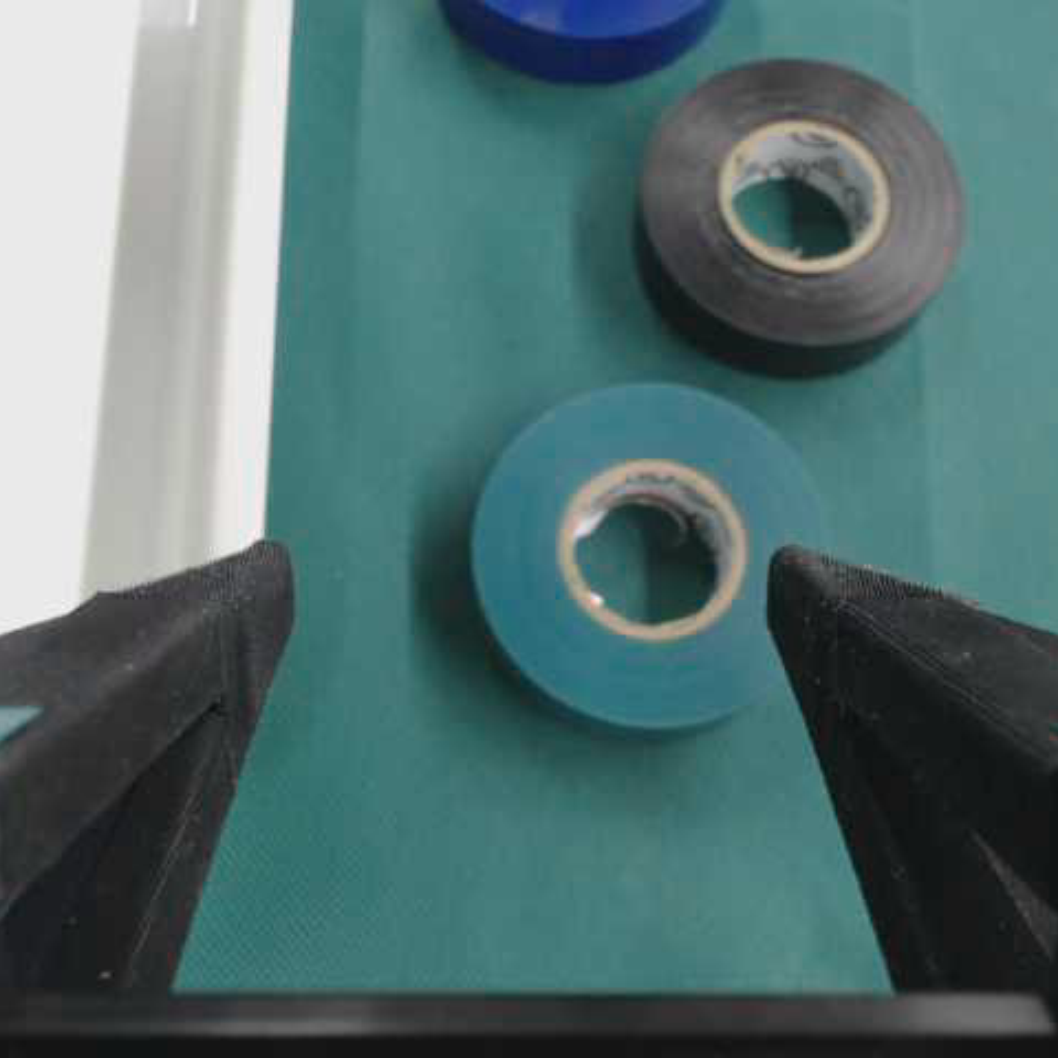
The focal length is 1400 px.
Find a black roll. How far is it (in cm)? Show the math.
Pixel: (772, 309)
Opposite edges: (640, 217), (962, 217)
Apparent size = 962 - 640 = 322 px
Real size ≈ 7.0 cm
Distance = focal length * real size / apparent size = 1400 * 7.0 / 322 = 30.4 cm
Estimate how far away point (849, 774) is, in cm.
14.4
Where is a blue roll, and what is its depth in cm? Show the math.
Pixel: (675, 450)
Opposite edges: (596, 720), (687, 389)
Apparent size = sqrt((687 - 596)^2 + (720 - 389)^2) = 343 px
Real size ≈ 7.1 cm
Distance = focal length * real size / apparent size = 1400 * 7.1 / 343 = 29.0 cm
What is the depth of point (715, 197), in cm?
30.3
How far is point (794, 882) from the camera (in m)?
0.274
